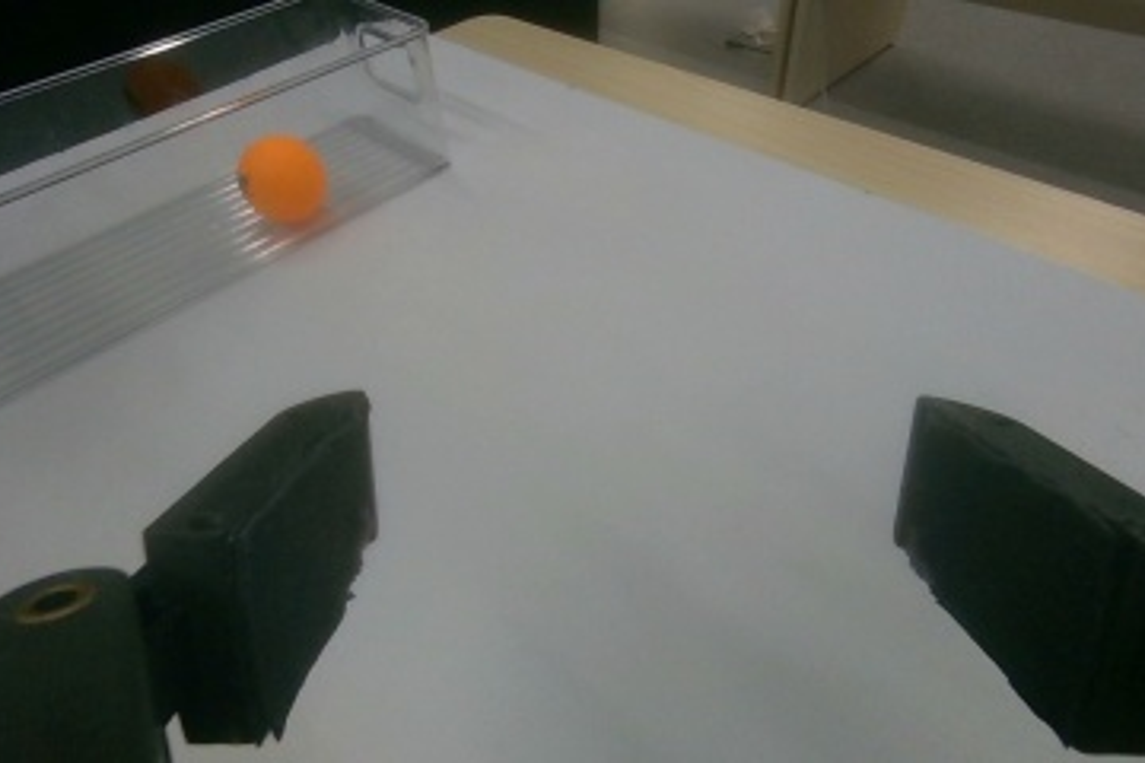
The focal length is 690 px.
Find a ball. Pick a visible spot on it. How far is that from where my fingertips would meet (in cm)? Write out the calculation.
Where the fingertips would meet: at (625, 421), depth ≈ 11.2 cm
Ball: at (284, 176), depth ≈ 31.8 cm
Ahead = object depth − fingertip depth = 31.8 − 11.2 = 20.6 cm
Right of the fingertips ≈ -14.1 cm
Down from the fingertips ≈ -10.1 cm
Straight-line distance = √(ahead² + right² + down²) = √(20.6² + (-14.1)² + (-10.1)²) = 26.9 cm
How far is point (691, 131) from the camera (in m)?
0.391
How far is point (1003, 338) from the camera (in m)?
0.265
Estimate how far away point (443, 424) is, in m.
0.256
